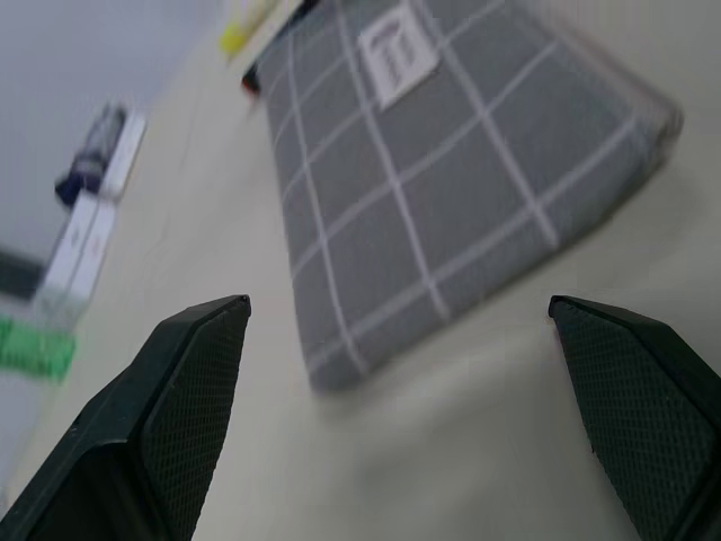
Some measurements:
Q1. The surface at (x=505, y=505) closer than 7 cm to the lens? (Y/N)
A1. N

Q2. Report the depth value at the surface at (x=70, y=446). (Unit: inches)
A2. ~2.2 in

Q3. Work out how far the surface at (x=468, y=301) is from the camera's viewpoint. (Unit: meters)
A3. ~0.117 m

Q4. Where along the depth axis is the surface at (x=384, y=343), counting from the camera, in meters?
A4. ~0.130 m

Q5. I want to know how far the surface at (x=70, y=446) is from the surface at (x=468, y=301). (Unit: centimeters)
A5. ~9.0 cm

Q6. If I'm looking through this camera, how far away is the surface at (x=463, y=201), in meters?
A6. ~0.127 m

